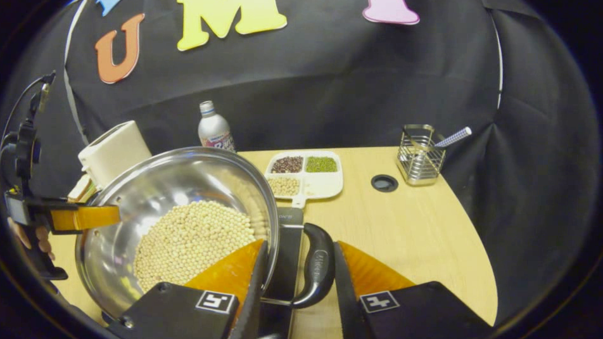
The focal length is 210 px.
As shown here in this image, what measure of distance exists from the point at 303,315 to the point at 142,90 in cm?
85.1

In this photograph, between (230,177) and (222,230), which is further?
(230,177)

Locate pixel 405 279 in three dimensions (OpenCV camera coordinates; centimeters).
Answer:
(5.5, 6.6, 8.2)

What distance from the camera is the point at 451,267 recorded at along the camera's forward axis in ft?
0.65

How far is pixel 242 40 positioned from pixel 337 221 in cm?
58.2

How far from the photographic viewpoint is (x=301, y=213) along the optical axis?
0.28 meters

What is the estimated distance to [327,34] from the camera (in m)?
0.44

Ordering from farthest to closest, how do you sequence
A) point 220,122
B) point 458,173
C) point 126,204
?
1. point 458,173
2. point 220,122
3. point 126,204

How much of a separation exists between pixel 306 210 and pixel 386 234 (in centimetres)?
14.0

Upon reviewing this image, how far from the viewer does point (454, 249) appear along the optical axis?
0.22 metres

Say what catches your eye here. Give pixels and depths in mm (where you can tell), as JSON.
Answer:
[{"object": "wire holder", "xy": [420, 153]}, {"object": "pot", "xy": [174, 185], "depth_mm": 244}]

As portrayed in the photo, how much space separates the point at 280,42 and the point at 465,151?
76.7cm

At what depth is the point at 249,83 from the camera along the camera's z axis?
535 mm

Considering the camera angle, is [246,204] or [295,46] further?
[295,46]

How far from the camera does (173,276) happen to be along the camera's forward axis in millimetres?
152

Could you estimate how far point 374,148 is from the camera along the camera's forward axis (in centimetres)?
49.0

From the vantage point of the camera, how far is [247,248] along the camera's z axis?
0.423ft

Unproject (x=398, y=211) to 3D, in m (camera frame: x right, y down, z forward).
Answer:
(0.164, 0.081, 0.312)
